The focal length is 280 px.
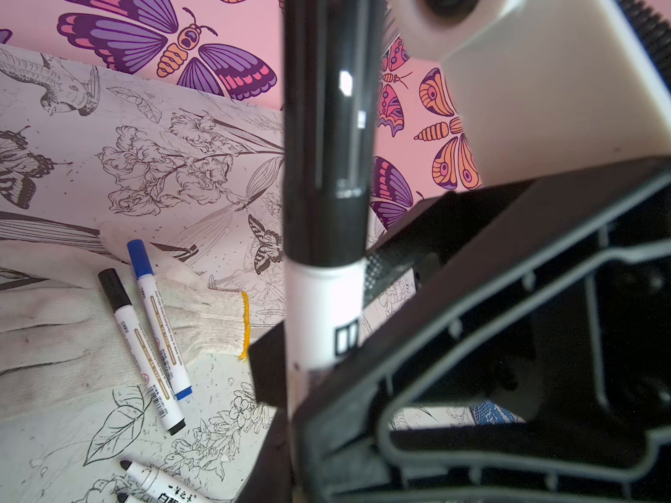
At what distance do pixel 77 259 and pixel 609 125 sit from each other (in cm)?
32.8

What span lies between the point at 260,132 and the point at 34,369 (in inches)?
17.99

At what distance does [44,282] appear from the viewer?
21.2 cm

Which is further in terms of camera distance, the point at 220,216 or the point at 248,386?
the point at 220,216

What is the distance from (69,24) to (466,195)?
1.587 feet

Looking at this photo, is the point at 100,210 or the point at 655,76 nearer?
the point at 655,76

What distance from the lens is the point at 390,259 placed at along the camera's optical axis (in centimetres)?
8.3

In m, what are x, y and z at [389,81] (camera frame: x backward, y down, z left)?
(-0.647, -0.364, -0.122)

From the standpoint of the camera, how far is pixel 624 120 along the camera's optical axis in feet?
0.240

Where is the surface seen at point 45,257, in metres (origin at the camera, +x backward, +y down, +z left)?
(-0.213, 0.004, 0.232)

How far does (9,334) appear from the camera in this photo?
18.2cm

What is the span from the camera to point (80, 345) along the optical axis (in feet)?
0.673

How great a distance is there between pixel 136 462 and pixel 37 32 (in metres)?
0.443

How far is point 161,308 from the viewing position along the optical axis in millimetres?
243

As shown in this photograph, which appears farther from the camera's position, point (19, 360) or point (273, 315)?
point (273, 315)

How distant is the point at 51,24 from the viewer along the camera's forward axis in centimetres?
30.5

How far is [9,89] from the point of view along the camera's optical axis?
0.870ft

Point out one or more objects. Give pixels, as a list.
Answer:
- capped black marker [324,304]
